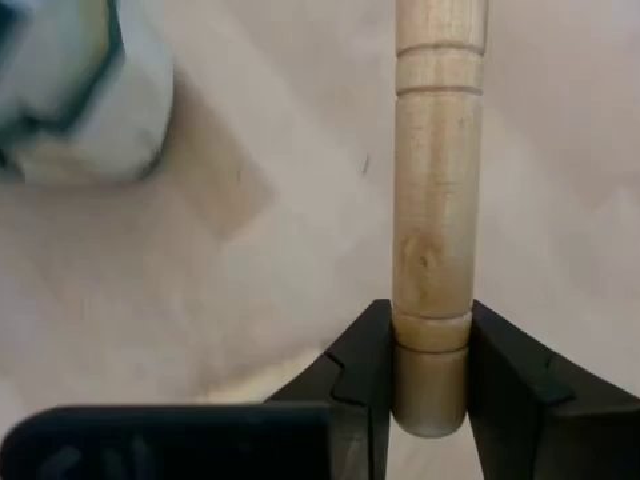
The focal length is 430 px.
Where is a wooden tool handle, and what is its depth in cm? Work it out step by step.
Location: (440, 39)
Edge pixels: (393, 217), (475, 218)
Span in the image = √((475 - 393)² + (218 - 217)²) = 82 px
Actual span ≈ 1.6 cm
Distance = focal length · actual span / span in the image = 430 · 1.6 / 82 = 8.4 cm
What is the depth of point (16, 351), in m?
0.251
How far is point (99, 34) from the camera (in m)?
0.163
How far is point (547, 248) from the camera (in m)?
0.267
